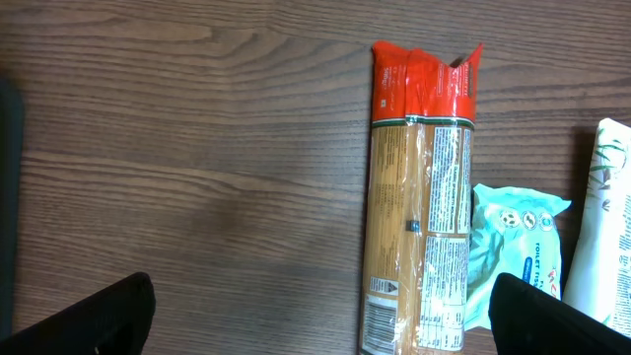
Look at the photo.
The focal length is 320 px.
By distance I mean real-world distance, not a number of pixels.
A straight line from point (313,124) to point (296,27) would be 8.5 centimetres long.
The estimated depth of point (80,176) from the camera is 27.1 centimetres.
In this image, the depth of point (220,257) is roughly 27.1 centimetres.
In camera coordinates, point (296,27) has a depth of 27.3 centimetres.
A straight line from point (220,257) to point (595,258) would be 29.0 centimetres long.
From point (524,189) to point (257,321) it is 24.2 centimetres.
